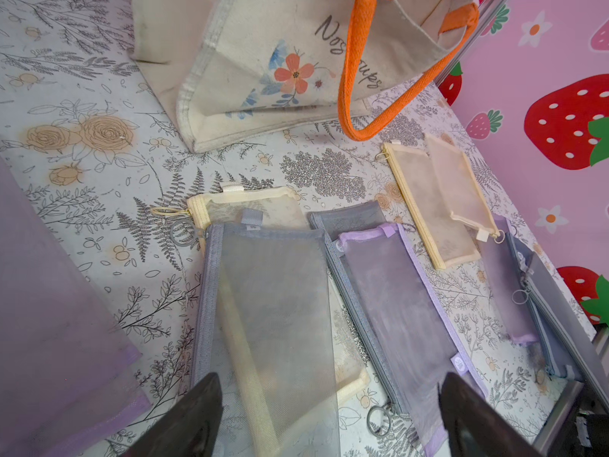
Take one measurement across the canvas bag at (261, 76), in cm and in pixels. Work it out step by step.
Real size ≈ 33.3 cm
Edge pixels: (144, 76), (434, 76)
Size in pixels = 434 - 144 = 290 px
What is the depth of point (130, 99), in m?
0.280
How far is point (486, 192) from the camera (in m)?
0.565
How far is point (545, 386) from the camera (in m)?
0.383
